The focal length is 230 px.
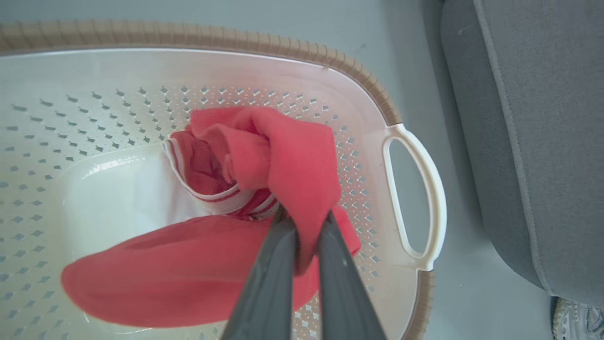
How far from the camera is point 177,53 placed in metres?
0.14

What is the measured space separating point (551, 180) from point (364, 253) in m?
0.29

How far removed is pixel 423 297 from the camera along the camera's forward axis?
0.17 m

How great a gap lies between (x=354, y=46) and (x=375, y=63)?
0.05 metres

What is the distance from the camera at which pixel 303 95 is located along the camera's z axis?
0.645 feet

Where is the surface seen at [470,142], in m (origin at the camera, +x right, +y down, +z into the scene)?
(0.289, -0.070, 0.391)

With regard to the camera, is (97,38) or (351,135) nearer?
(97,38)

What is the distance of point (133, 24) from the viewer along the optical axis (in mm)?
112

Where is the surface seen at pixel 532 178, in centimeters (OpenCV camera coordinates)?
(32.0, -0.5, 30.9)

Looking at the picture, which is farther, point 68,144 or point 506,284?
point 506,284

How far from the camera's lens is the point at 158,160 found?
0.24 m

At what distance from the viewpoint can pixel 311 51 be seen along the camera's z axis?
0.517 feet

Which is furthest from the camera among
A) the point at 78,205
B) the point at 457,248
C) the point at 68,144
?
the point at 457,248

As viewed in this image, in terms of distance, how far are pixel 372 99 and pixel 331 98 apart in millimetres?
35

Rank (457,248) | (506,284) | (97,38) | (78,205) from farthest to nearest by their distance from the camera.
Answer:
(506,284), (457,248), (78,205), (97,38)

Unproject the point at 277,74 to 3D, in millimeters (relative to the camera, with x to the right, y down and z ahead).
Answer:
(-21, -83, 174)

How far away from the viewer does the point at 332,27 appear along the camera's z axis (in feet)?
1.15

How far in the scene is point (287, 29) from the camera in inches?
12.42

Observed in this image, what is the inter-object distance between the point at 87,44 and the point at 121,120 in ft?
0.28

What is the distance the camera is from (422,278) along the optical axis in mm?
177

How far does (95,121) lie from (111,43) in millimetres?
87

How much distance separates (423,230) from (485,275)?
212 millimetres

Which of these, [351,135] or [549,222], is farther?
[549,222]
